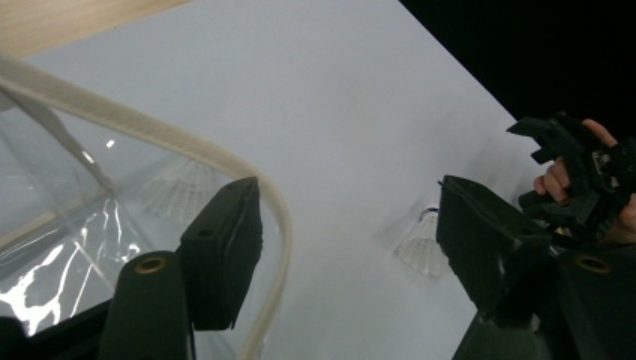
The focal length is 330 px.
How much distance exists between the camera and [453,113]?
477 mm

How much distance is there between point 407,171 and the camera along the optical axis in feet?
1.35

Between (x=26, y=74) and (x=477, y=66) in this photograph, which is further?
(x=477, y=66)

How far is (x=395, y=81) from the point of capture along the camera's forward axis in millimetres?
460

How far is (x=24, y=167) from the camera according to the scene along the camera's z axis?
27.0 centimetres

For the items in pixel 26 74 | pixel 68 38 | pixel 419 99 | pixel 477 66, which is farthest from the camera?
pixel 477 66

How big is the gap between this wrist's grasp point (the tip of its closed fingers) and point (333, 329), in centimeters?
23.9

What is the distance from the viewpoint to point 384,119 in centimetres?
42.9

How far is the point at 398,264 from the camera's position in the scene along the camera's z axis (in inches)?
14.11

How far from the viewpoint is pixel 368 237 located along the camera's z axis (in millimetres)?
358

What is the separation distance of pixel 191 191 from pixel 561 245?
375 millimetres

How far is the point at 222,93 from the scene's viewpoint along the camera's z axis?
0.36 m

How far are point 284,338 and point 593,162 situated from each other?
362 millimetres

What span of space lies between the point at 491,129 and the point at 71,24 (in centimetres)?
54.5

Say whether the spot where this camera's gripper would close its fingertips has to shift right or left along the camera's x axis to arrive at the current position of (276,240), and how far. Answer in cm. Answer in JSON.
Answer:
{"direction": "left", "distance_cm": 5.1}

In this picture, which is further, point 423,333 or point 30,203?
point 423,333

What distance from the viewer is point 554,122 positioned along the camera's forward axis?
0.36 metres

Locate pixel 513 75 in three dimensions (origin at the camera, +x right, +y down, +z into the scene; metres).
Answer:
(0.384, -0.206, 0.636)

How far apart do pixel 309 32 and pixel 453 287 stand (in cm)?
37.0

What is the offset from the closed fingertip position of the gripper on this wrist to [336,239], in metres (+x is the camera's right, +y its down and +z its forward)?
(0.010, 0.055, 0.231)

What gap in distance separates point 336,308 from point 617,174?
1.047 feet

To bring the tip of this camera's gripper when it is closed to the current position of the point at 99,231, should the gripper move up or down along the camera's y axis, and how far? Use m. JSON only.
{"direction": "down", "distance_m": 0.036}

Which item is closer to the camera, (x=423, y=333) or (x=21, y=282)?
(x=21, y=282)

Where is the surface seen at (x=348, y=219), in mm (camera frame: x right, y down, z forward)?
(33, 43, 358)

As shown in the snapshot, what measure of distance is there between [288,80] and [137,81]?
164 millimetres

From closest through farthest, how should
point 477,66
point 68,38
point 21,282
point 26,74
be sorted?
point 26,74 < point 21,282 < point 68,38 < point 477,66

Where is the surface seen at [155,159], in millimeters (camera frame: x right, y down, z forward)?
(-155, -20, 309)
